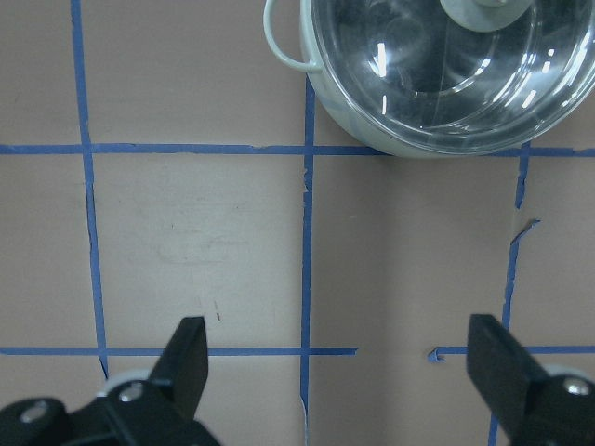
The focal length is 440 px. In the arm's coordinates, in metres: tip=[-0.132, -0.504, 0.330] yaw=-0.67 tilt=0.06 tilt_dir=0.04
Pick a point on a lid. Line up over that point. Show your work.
Lid: pixel (447, 87)
Spot straight below the gripper: (307, 208)
Error right in the picture ≈ 0.134 m
Error up in the picture ≈ 0.120 m
Picture right, in the arm's axes = (cos(yaw), sin(yaw)) = (cos(-0.67), sin(-0.67)) = (0.784, -0.621)
Picture up, in the arm's axes = (-sin(yaw), cos(yaw)) = (0.621, 0.784)
Move = error right × picture right + error up × picture up = 0.134 × (0.784, -0.621) + 0.120 × (0.621, 0.784) = (0.180, 0.011) m
Goal = tip + move = (-0.132, -0.504) + (0.180, 0.011) = (0.048, -0.493) m
Length of the move = √(0.180² + 0.011²) = 0.180 m
Lined up already (within 0.02 m)? 0.180 ≥ 0.02, so no
